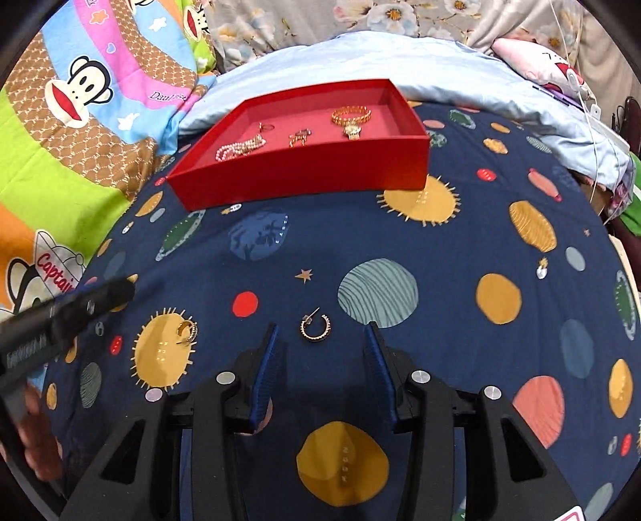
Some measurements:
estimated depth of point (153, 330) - 0.16 m.
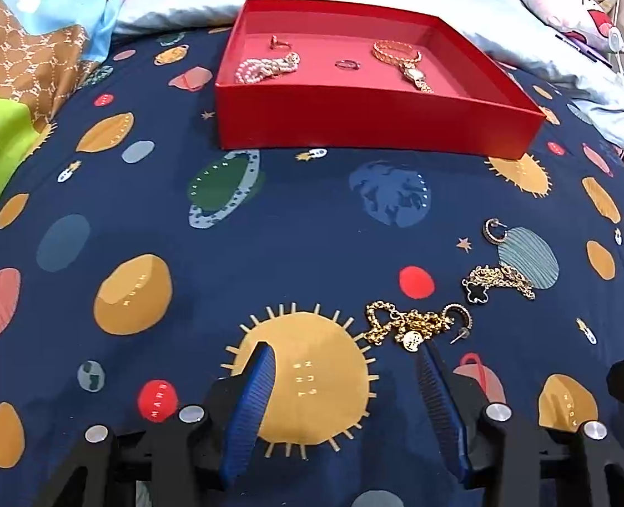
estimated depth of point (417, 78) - 0.30 m.
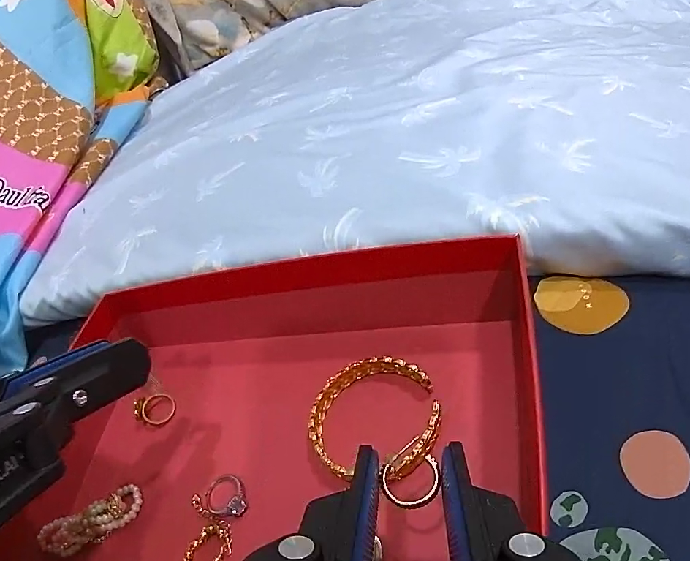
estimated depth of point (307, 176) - 0.31 m.
